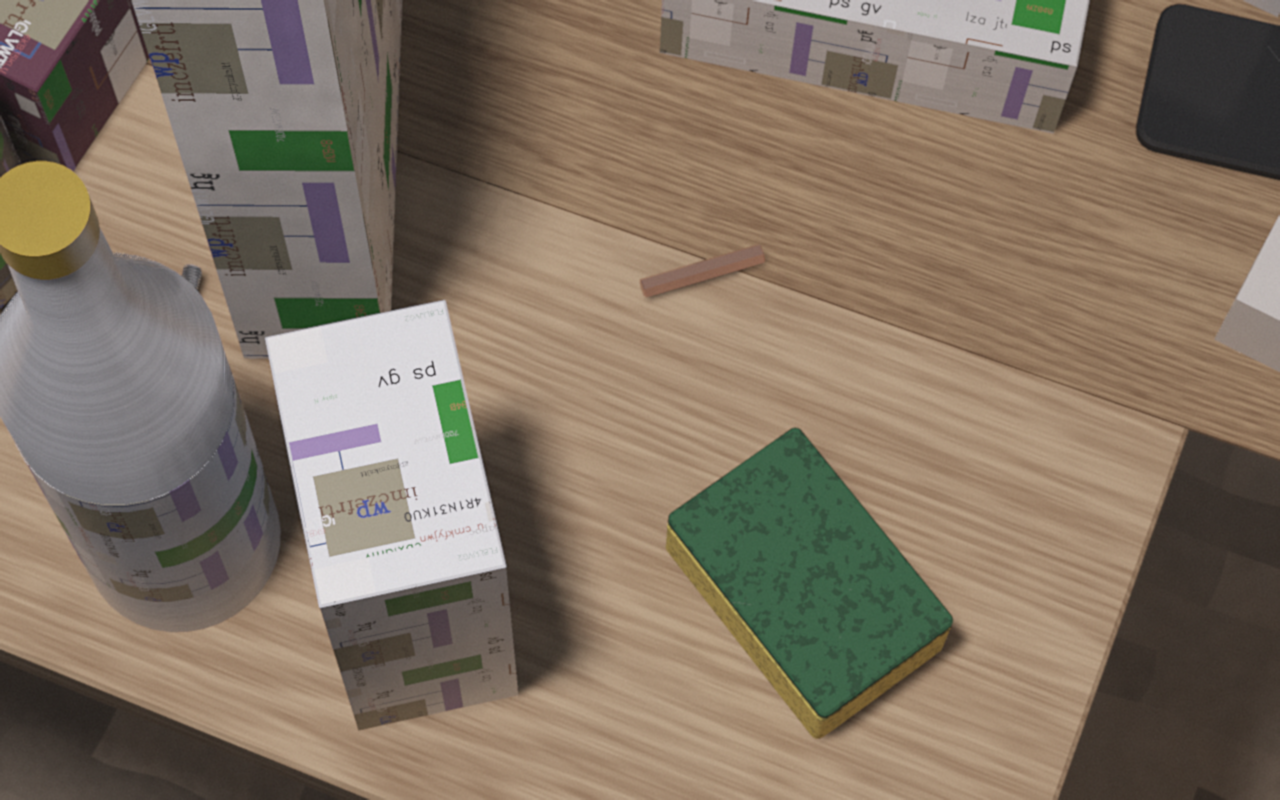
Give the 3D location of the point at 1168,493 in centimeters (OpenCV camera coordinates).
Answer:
(37.9, 6.7, 198.0)

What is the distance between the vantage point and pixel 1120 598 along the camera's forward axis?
3.513 ft

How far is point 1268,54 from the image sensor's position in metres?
1.147

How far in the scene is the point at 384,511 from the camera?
35.77 inches

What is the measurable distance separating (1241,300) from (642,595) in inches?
10.20

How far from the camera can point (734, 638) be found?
1063 millimetres

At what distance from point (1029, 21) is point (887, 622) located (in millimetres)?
249

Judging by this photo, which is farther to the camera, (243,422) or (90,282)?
(243,422)

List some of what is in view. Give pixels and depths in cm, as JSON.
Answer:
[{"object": "bottle", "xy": [128, 414], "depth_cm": 87.3}]

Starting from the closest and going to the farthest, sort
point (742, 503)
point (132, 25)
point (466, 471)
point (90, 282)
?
point (90, 282), point (466, 471), point (742, 503), point (132, 25)

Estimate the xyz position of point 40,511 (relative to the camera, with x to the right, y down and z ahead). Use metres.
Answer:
(-0.234, 0.044, 1.077)

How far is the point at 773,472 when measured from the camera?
1.048 m

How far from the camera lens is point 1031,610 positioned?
1069 mm

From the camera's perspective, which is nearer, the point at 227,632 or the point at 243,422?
the point at 243,422

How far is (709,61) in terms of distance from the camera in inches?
45.21

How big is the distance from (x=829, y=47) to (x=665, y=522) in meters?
0.205

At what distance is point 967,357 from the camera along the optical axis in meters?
1.107

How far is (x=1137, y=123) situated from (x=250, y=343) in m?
0.373
